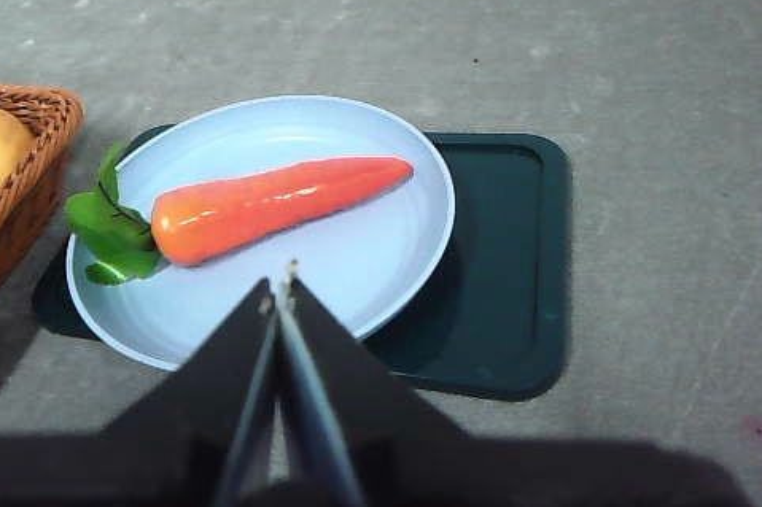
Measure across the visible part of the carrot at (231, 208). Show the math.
Real size ≈ 12.1 cm
Edges: (153, 238), (369, 157)
Size in pixels = √((369 - 153)² + (238 - 157)²) = 231 px
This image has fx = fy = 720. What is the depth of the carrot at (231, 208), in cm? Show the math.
Depth = focal length · real size / size in pixels = 720 · 12.1 / 231 = 37.7 cm
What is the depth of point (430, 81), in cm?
47.5
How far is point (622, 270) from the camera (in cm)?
33.5
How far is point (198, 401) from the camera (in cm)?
8.6
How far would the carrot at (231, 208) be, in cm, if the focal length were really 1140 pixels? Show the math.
Depth = focal length · real size / size in pixels = 1140 · 12.1 / 231 = 59.7 cm
